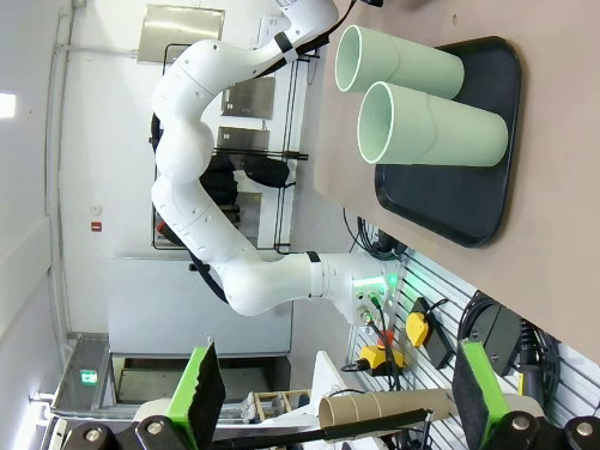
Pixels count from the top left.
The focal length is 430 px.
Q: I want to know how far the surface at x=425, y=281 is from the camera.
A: It's roughly 34.6 in from the lens.
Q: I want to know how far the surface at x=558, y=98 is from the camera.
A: It's roughly 14.9 in from the lens.
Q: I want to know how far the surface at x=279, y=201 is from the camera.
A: It's roughly 177.0 in from the lens.
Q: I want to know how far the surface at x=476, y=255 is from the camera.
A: It's roughly 20.2 in from the lens.
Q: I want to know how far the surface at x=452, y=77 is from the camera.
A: It's roughly 21.0 in from the lens.
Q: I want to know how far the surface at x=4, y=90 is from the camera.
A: It's roughly 109.3 in from the lens.
